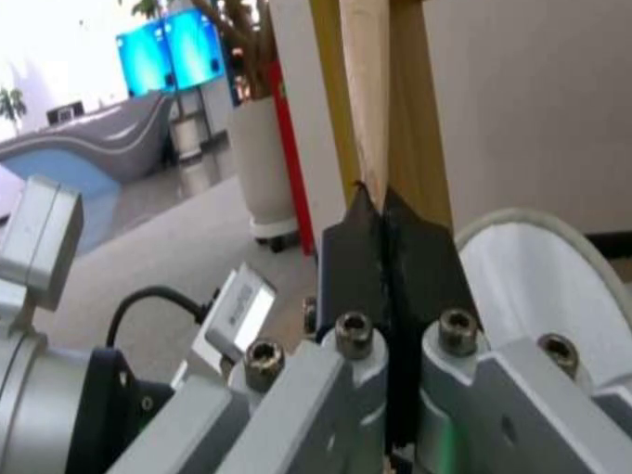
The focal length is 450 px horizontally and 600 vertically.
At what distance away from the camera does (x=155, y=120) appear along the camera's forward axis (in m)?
5.440

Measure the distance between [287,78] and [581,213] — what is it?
904 mm

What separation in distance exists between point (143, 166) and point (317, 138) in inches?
175.56

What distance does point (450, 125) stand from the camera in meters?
1.209

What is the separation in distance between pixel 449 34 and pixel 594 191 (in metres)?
0.469

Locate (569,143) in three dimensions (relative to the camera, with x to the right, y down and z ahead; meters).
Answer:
(0.625, -0.173, 1.062)

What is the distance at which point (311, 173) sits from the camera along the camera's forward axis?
4.989 ft

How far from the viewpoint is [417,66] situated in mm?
871

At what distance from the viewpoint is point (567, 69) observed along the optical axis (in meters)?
1.024

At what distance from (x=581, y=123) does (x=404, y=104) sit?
54.2 centimetres

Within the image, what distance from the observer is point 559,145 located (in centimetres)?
107.7

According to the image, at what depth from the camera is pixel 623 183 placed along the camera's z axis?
102.3cm

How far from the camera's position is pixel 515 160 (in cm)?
114.3

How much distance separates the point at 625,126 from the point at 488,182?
13.04 inches

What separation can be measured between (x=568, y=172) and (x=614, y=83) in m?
0.184

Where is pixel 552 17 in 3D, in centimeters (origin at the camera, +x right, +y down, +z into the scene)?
(56.0, -39.1, 101.3)

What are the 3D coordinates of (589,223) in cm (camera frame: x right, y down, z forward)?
(68.6, -2.6, 108.1)

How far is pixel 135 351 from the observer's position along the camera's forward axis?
1578mm
